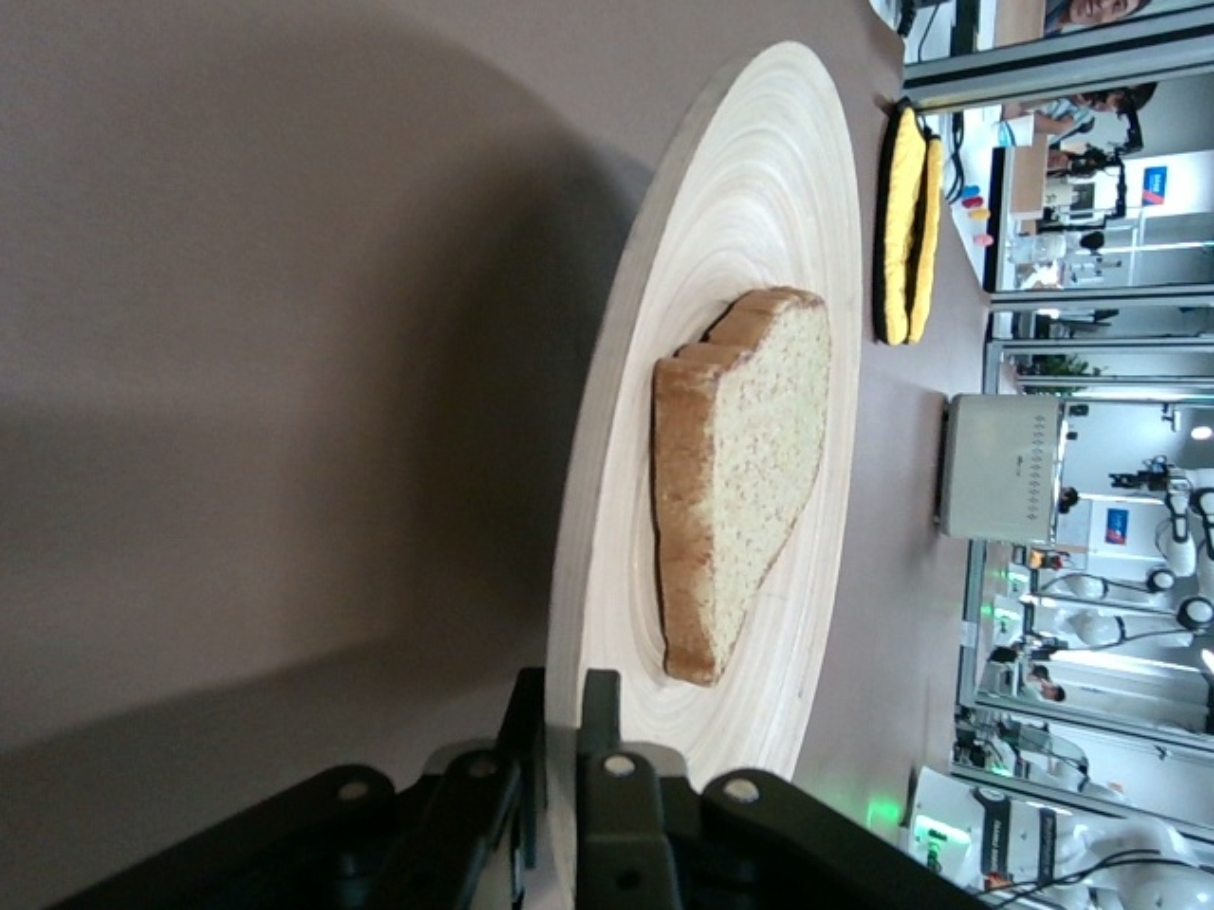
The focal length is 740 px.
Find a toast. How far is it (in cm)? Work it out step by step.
Position in the image: (748, 473)
Endpoints: (740, 296), (740, 632)
Size in pixels = 632 - 296 = 336 px
True size ≈ 12.1 cm
Depth = focal length · true size / size in pixels = 740 · 12.1 / 336 = 26.6 cm
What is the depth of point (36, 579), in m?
0.14
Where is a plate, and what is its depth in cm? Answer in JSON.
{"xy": [761, 209], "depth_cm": 25.9}
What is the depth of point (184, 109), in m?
0.15
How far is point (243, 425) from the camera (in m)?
0.17
